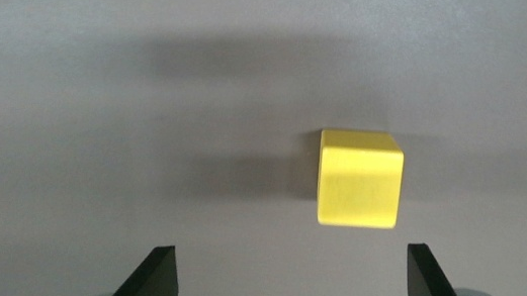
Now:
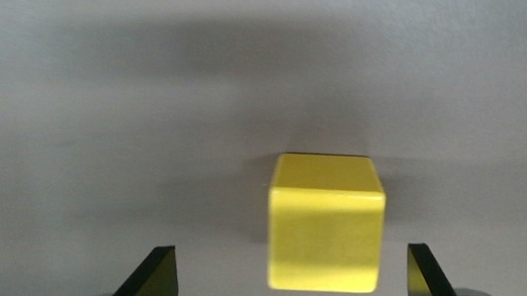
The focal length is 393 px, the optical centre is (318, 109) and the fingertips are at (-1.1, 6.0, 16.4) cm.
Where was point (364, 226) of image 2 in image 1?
[388, 178]
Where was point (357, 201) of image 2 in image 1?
[384, 159]
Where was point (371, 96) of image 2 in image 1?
[391, 87]
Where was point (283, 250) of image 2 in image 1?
[329, 193]
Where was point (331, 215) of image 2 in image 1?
[365, 168]
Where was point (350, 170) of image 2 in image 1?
[376, 140]
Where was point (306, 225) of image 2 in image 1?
[347, 175]
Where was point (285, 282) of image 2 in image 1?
[330, 217]
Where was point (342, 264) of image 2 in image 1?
[372, 204]
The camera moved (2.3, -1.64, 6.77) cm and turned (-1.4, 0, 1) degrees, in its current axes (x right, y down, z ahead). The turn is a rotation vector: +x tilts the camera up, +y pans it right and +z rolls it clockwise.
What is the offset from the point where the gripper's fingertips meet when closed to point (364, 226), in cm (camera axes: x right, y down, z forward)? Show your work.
Same point in image 1: (388, 178)
Lens distortion: small
Without the rotation = (388, 178) rotated by (1.4, 0, -1) degrees = (389, 167)
Shift in y = 167 - 226 = -59 px
Pixels from centre = 167 - 109 = 58 px
Depth = (focal length * move down - pixels from centre * move ahead) / shift = (393 * (-1.64) - 58 * 6.77) / (-59) = (-644.52 - 392.66) / (-59) = -1037.18 / (-59) = 17.6 cm
Right of the camera = (x - centre x) * depth / focal length = (364 - 318) * 17.6 / 393 = 2.1 cm
Down from the camera = (y - centre y) * depth / focal length = (226 - 109) * 17.6 / 393 = 5.2 cm
From the fingertips = (right, down, depth) - fingertips = (2.1, 5.2, 17.6) - (-1.1, 6.0, 16.4) = (3.2, -0.8, 1.2) cm
Would the fingertips close on that exact spot? maybe
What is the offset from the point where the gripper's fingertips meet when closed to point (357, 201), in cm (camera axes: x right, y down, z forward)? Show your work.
Same point in image 1: (384, 159)
Lens distortion: small
Without the rotation = (384, 159) rotated by (1.4, 0, -1) degrees = (385, 148)
Shift in y = 148 - 201 = -53 px
Pixels from centre = 148 - 109 = 39 px
Depth = (focal length * move down - pixels from centre * move ahead) / shift = (393 * (-1.64) - 39 * 6.77) / (-53) = (-644.52 - 264.03) / (-53) = -908.55 / (-53) = 17.1 cm
Right of the camera = (x - centre x) * depth / focal length = (357 - 318) * 17.1 / 393 = 1.7 cm
Down from the camera = (y - centre y) * depth / focal length = (201 - 109) * 17.1 / 393 = 4.0 cm
From the fingertips = (right, down, depth) - fingertips = (1.7, 4.0, 17.1) - (-1.1, 6.0, 16.4) = (2.8, -2.0, 0.7) cm
Would the fingertips close on that exact spot? maybe
